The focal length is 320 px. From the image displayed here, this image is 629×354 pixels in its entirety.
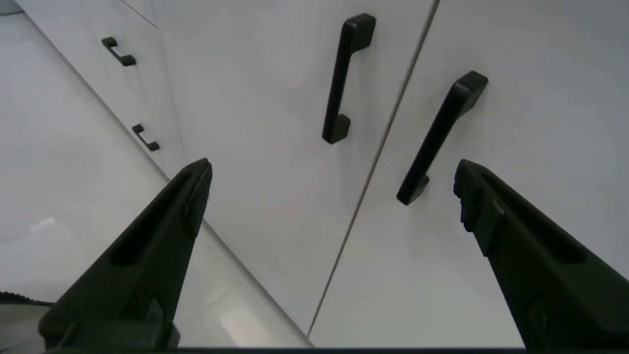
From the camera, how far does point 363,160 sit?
0.272 meters

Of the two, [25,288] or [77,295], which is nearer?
[77,295]

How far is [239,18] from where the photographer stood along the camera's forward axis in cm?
30.6

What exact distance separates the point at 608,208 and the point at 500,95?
76 millimetres

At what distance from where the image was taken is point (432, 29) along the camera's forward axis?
0.181 meters

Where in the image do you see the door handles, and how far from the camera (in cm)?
[338,80], 22.3 cm

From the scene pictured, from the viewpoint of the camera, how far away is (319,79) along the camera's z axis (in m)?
0.265

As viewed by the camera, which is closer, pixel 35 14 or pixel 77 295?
pixel 77 295

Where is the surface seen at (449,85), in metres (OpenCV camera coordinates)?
(0.081, -0.056, 0.189)

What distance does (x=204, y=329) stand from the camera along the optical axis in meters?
0.691

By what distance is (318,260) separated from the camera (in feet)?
1.357

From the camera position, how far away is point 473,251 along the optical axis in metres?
0.231

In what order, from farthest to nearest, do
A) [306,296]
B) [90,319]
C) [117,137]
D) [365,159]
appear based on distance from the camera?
[117,137] → [306,296] → [365,159] → [90,319]

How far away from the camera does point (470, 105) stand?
176 mm

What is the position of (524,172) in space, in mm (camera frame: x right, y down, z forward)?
(120, -4, 180)

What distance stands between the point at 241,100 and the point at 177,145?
32.9 cm

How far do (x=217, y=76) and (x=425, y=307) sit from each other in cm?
34.2

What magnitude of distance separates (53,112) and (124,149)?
0.334 meters
